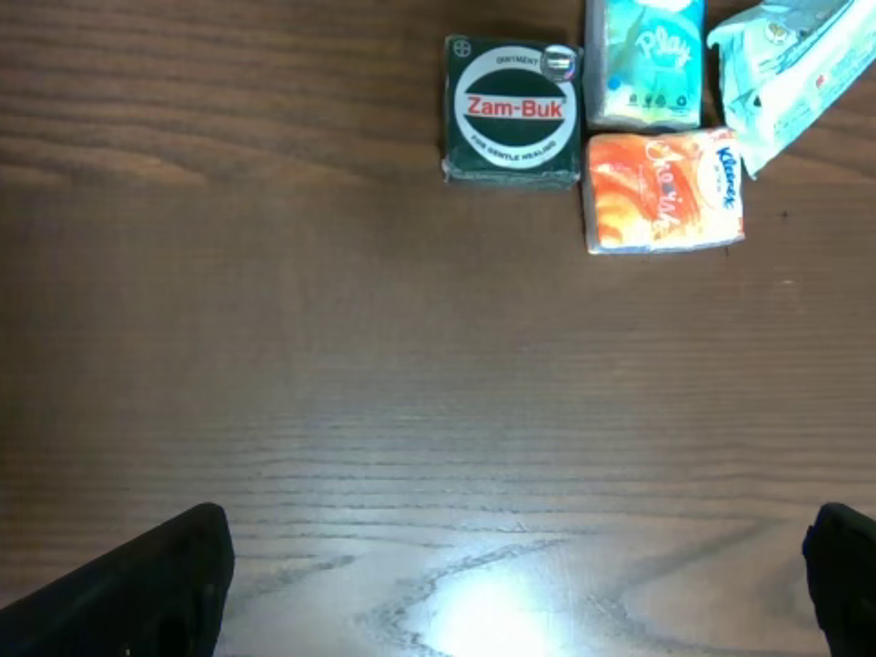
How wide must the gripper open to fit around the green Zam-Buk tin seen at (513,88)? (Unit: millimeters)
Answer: 61
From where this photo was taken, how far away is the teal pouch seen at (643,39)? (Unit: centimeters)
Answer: 26.8
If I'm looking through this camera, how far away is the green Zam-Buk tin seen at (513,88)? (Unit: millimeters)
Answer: 269
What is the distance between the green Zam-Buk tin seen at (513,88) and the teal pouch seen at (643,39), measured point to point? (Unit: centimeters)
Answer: 6.3
